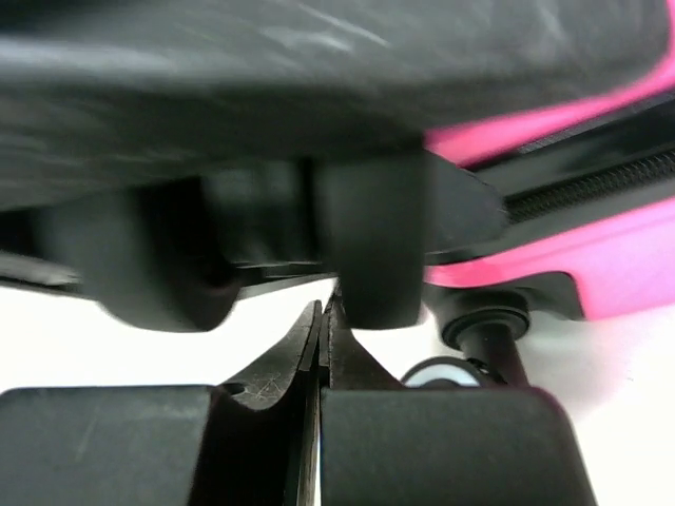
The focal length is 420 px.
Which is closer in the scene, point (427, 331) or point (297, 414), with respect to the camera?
point (297, 414)

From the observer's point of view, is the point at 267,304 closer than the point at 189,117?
No

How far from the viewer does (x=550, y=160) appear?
12.3cm

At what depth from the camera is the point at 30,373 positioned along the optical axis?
0.506 metres

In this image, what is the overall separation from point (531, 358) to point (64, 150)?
21.6 cm

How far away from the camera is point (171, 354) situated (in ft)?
1.222

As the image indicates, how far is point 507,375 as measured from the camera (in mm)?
163

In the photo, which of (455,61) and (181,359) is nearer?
(455,61)

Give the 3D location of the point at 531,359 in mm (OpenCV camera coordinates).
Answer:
(96, 52, 208)

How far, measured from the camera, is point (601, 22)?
1.71 inches

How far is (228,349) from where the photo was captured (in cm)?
33.5

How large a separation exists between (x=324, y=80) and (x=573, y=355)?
0.206 metres

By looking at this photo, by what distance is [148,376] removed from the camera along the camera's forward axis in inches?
14.68

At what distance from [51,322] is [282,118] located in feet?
2.149

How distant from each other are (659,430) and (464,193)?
0.147 m

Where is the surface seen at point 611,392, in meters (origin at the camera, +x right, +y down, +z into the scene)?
(0.120, 0.061, 0.183)

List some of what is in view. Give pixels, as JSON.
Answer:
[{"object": "luggage", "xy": [623, 265]}]

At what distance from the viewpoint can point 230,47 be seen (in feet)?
0.125
